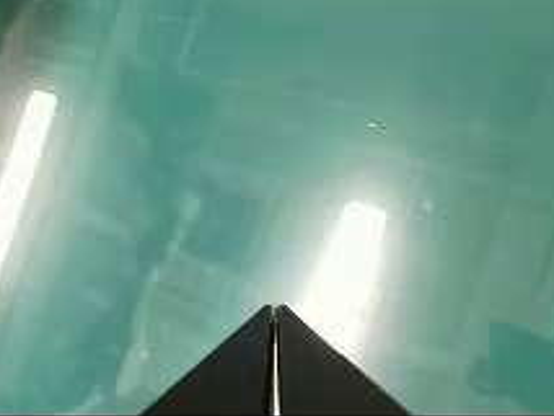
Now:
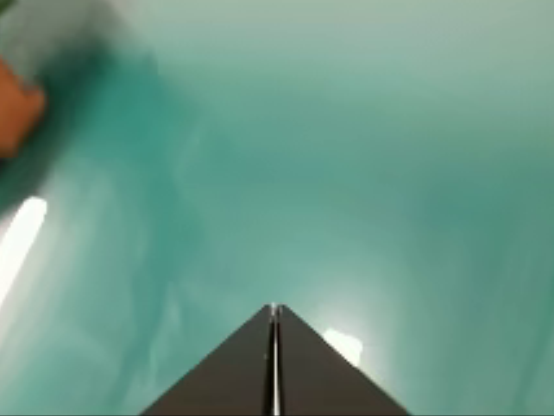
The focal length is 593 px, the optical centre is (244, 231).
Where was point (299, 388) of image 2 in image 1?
on the gripper
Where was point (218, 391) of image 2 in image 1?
on the gripper
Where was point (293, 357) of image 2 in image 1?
on the gripper
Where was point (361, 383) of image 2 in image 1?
on the gripper
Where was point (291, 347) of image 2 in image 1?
on the gripper
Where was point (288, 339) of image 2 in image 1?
on the gripper
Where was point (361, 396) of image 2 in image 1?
on the gripper
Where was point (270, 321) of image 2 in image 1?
on the gripper
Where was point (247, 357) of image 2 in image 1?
on the gripper
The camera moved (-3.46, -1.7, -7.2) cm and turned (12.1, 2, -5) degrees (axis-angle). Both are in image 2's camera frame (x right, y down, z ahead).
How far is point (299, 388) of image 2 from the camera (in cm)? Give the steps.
Same point in image 1: it moves with the camera, so can't triangulate
Estimated depth ≈ 11.7 cm
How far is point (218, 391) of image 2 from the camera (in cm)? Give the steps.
Same point in image 1: it moves with the camera, so can't triangulate
Estimated depth ≈ 11.3 cm
